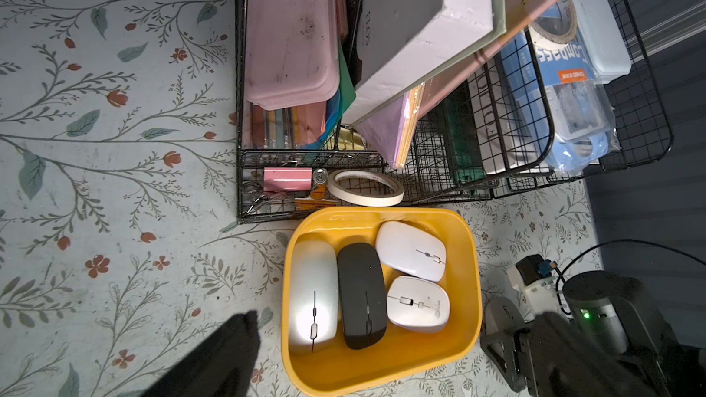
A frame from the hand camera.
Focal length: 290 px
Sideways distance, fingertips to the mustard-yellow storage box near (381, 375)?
left: 9 millimeters

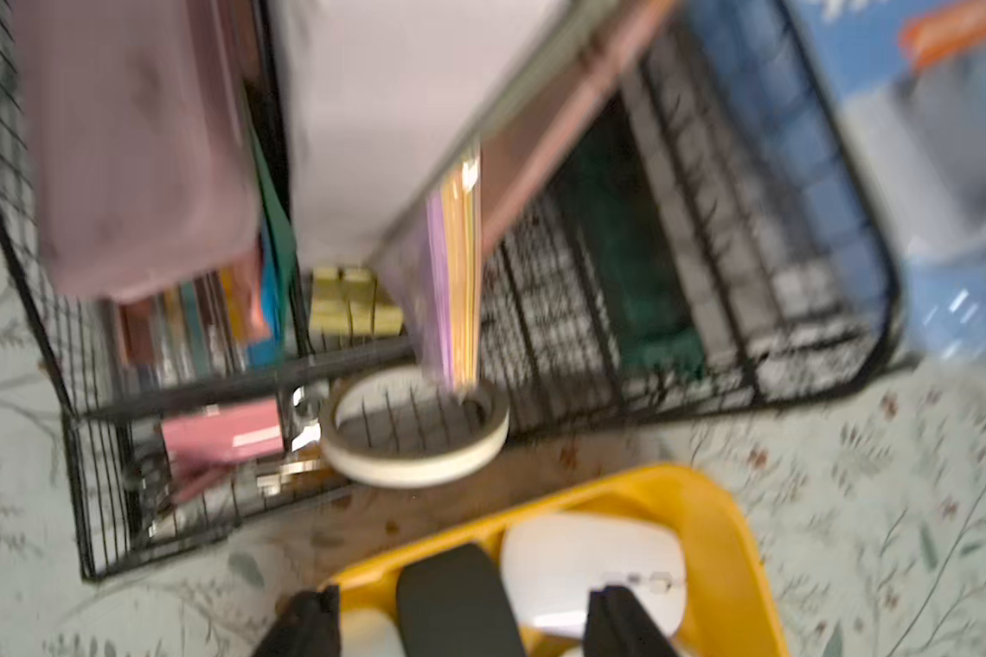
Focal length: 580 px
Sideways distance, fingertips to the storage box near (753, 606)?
right: 153 millimeters

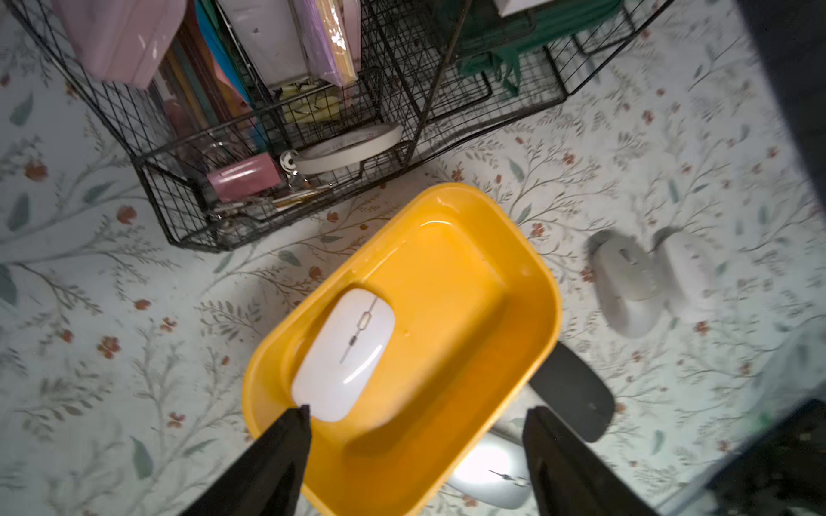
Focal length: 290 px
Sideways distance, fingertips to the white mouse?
left: 57 millimeters

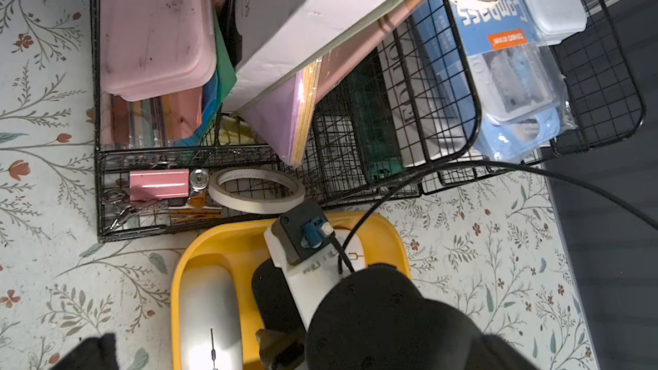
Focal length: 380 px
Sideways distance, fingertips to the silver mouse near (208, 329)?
left: 65 millimeters

